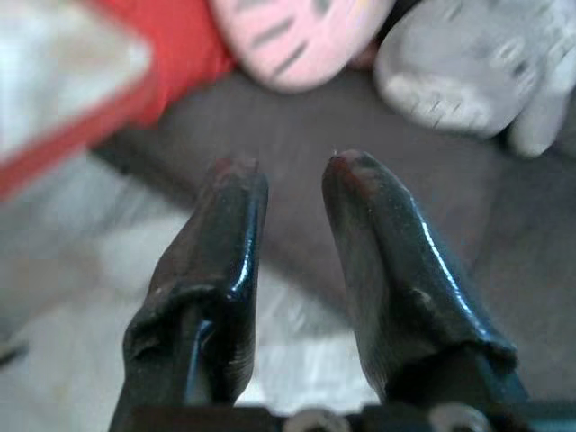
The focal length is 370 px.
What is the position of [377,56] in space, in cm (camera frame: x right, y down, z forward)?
(13.7, -22.9, 52.7)

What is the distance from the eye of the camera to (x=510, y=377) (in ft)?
0.217

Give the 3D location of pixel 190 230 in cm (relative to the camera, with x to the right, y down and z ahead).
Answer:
(-1.7, 0.4, 6.4)

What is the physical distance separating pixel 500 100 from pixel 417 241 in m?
0.539

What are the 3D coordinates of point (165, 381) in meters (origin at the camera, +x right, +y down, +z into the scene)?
(-0.022, 0.031, 0.065)

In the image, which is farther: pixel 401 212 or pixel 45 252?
pixel 45 252

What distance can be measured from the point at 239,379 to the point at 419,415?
0.034 meters

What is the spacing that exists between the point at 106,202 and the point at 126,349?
2.894 feet

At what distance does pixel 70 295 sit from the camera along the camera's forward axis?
80.7 centimetres

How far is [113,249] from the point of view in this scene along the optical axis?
834 mm

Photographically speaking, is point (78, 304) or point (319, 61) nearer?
point (319, 61)

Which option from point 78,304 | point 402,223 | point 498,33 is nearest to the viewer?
point 402,223

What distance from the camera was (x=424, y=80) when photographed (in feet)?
1.624

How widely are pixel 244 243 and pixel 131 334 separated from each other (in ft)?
0.094

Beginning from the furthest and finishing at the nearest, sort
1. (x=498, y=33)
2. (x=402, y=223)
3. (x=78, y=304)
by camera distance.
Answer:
(x=78, y=304) → (x=498, y=33) → (x=402, y=223)

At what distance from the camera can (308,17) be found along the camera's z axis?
428 mm

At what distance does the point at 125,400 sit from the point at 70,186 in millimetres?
930

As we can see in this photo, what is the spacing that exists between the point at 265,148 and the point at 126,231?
0.538 m

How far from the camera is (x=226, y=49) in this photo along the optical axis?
0.469m

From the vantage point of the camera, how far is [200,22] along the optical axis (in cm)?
42.7

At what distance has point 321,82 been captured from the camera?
1.650 ft

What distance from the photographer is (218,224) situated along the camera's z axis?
0.062 m

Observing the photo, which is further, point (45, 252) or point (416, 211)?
point (45, 252)
